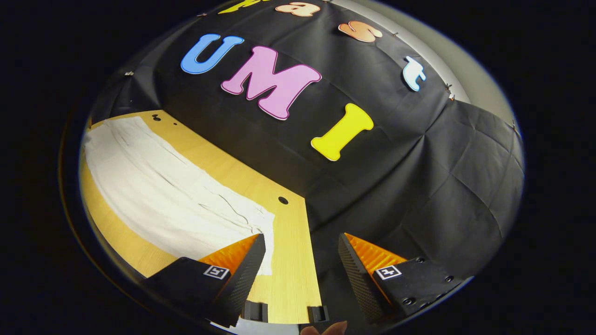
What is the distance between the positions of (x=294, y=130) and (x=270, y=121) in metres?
0.117

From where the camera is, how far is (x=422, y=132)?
583 mm

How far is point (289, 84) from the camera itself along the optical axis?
51.3cm

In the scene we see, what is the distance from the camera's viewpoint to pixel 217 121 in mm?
607

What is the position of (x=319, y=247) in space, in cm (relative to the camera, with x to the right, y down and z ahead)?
(11.5, 49.2, 74.4)

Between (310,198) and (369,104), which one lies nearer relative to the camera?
(369,104)

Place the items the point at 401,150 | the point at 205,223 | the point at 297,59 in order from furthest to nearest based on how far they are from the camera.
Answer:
the point at 401,150 > the point at 297,59 > the point at 205,223

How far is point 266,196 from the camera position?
63.9 centimetres

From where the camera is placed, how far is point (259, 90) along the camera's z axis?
0.519 metres

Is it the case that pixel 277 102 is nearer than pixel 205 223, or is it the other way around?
pixel 205 223

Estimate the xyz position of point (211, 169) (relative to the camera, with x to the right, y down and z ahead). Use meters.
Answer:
(-0.357, -0.008, 0.535)

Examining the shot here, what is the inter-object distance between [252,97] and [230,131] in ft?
0.724

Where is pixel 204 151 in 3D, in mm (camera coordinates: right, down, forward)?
(-445, -105, 593)

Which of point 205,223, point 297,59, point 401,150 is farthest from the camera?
point 401,150

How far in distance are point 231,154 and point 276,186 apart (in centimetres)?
31.4

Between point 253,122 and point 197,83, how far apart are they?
15.07 inches

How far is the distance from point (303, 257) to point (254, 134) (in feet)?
2.010

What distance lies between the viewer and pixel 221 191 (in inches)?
18.18

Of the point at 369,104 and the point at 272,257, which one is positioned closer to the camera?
the point at 272,257

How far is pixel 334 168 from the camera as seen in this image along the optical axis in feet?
2.416

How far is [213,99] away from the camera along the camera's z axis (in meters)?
0.530

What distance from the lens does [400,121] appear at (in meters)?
0.572

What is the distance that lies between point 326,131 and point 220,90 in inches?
20.95
